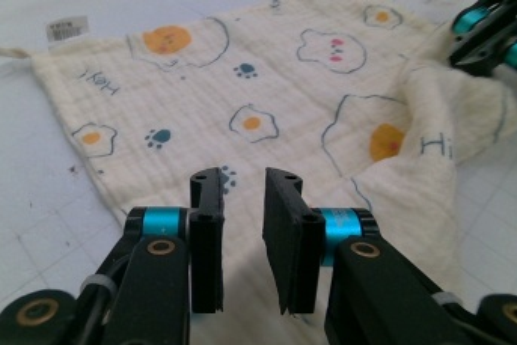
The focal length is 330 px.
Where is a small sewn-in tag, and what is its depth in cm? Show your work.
Location: (68, 27)
Endpoints: (46, 35), (86, 21)
Apparent size = √((86 − 46)² + (35 − 21)²) = 42 px
True size ≈ 3.3 cm
Depth = focal length × true size / apparent size = 330 × 3.3 / 42 = 25.9 cm
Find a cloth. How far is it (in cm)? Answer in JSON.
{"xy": [308, 86], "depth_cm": 21.9}
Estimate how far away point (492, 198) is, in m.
0.167
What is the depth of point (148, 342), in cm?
4.8
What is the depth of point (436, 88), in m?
0.170
